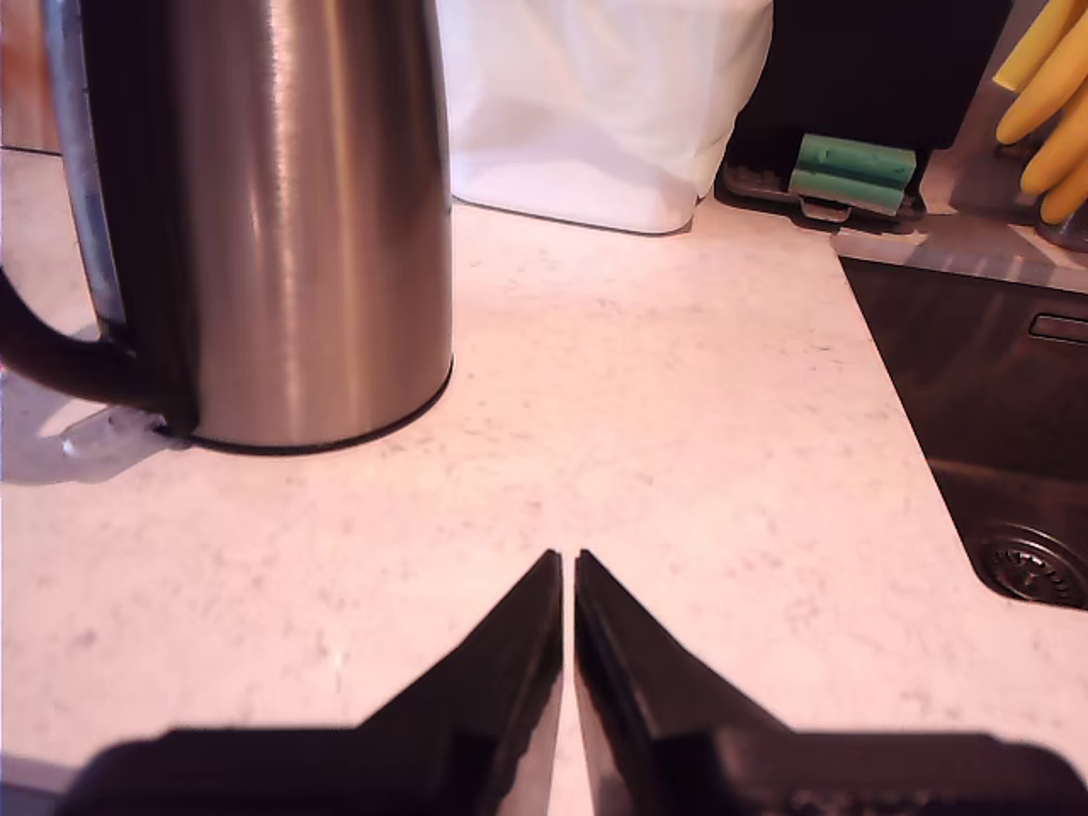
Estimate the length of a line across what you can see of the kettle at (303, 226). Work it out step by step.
Actual span ≈ 14.6 cm
Opposite edges: (75, 226), (451, 226)
Span in the image = 451 - 75 = 376 px
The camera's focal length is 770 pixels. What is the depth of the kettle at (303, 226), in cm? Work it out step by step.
Depth = focal length * actual span / span in the image = 770 * 14.6 / 376 = 29.9 cm
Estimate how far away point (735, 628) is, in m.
0.289
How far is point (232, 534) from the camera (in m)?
0.300
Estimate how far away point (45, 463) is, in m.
0.320
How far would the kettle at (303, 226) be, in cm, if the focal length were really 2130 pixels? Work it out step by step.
Depth = focal length * actual span / span in the image = 2130 * 14.6 / 376 = 82.7 cm
